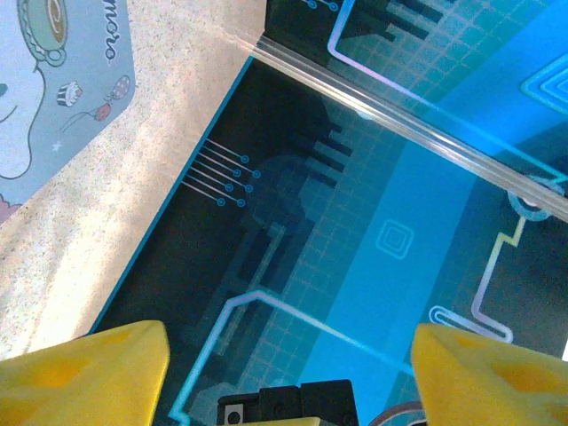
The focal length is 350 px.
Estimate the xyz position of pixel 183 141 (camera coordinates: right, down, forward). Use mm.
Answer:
(-179, -126, 612)

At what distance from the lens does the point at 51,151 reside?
18.4 centimetres

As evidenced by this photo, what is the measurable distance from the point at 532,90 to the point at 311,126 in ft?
1.400

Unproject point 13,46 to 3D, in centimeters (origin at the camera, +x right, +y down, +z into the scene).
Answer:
(-10.6, -6.5, 13.4)

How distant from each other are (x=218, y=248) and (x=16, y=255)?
434mm

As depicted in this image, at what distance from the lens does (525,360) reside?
6.9cm

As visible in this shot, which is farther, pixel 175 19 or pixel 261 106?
pixel 261 106

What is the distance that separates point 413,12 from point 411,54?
0.298ft

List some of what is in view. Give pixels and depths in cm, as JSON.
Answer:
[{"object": "tin", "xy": [53, 89], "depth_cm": 16.3}]

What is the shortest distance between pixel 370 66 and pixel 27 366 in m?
0.779

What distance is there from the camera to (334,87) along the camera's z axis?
803mm

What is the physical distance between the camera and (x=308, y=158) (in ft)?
2.611

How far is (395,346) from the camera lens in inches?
29.33

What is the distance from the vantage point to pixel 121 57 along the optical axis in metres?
0.199

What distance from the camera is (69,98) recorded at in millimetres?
176

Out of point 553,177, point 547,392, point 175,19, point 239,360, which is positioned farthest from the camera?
point 553,177

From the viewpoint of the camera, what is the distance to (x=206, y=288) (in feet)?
2.370

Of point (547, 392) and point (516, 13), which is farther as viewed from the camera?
point (516, 13)
